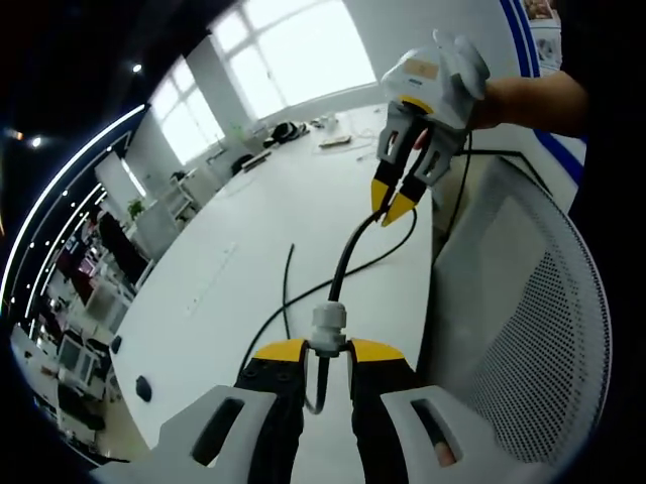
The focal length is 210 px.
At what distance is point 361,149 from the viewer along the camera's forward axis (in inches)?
33.10

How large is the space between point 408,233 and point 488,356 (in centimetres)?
30.2

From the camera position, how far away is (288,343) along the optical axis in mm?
99

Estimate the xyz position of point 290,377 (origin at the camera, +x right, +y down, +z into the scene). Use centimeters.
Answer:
(-1.4, 5.1, 6.9)

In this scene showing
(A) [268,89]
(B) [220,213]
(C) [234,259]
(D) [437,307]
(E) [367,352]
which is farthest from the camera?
(A) [268,89]

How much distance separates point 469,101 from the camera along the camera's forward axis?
0.104 meters

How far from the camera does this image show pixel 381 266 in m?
0.407

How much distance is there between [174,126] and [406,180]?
405.1 centimetres

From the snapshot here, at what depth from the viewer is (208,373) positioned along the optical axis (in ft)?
1.142

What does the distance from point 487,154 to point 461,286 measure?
2351mm

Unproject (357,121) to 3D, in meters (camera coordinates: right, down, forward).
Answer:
(0.198, -0.785, 1.206)

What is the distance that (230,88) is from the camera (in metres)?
1.910

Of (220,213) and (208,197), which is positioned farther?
(208,197)

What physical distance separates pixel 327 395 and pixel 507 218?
0.347 metres

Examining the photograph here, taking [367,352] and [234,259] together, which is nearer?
[367,352]

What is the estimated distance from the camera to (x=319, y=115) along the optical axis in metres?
2.013

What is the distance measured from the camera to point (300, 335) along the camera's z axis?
36.2cm
